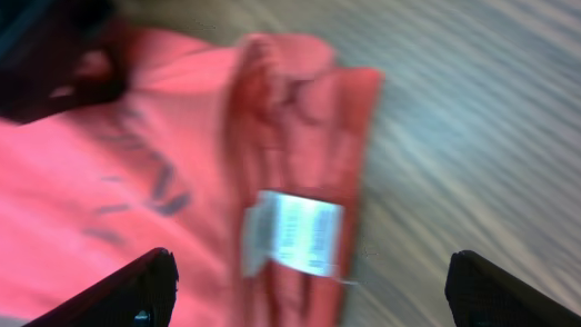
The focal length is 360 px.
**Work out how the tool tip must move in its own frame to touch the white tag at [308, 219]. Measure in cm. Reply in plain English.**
In gripper coordinates, the offset from the fingertips to the white tag at [308, 219] is 0.2 centimetres left, 5.1 centimetres down and 8.7 centimetres forward.

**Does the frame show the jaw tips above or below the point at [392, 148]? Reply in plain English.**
In the frame, the jaw tips are below the point at [392, 148].

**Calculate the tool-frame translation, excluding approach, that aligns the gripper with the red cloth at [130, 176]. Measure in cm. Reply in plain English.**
Move the gripper 9.4 centimetres left and 2.5 centimetres down.

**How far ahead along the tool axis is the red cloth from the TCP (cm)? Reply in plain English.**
The red cloth is 8.8 centimetres ahead.

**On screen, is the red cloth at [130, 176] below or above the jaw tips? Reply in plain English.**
In the picture, the red cloth at [130, 176] is above the jaw tips.

